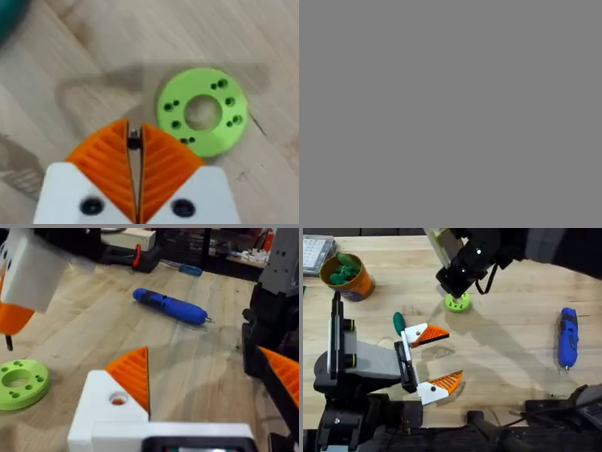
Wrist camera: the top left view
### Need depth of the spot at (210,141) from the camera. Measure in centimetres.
33.0 centimetres

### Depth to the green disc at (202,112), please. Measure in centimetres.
34.2 centimetres

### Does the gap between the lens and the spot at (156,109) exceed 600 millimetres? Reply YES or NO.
NO

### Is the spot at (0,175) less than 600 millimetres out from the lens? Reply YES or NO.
YES

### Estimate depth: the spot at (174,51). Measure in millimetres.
337 millimetres

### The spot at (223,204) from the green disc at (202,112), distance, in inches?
8.9 inches

